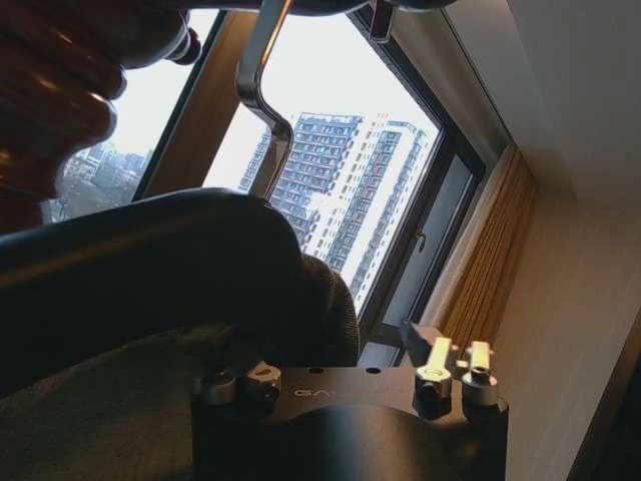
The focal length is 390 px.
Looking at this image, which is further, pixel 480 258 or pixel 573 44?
pixel 480 258

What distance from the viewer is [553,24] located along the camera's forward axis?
3.983 ft

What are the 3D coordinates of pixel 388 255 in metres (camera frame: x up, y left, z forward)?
(-0.050, -0.397, 2.104)

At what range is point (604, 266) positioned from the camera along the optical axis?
2081 mm

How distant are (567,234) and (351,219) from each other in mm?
1333

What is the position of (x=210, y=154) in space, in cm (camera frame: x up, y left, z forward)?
(31.3, 35.4, 134.6)

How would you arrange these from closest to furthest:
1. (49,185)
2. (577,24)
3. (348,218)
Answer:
(49,185) → (577,24) → (348,218)

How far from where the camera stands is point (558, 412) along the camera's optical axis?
1985 mm

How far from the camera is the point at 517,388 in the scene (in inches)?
84.78

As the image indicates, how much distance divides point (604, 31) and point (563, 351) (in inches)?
62.26

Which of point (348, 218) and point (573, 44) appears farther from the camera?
point (348, 218)

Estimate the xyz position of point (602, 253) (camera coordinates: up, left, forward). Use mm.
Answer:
(-38, -1570, 2108)

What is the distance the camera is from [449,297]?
2.101 m

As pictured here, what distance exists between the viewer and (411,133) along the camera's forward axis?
1.998 meters

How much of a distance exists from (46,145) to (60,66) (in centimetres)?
3.1

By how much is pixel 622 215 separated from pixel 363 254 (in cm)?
143.8

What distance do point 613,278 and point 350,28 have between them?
1830 mm

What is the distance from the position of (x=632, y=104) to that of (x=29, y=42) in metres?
1.780

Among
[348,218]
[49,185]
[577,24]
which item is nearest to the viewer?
[49,185]

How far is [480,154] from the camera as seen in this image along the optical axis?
2.311 meters

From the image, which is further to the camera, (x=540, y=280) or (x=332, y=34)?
(x=540, y=280)

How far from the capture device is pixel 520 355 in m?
2.201

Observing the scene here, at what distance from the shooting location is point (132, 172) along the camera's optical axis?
1248mm
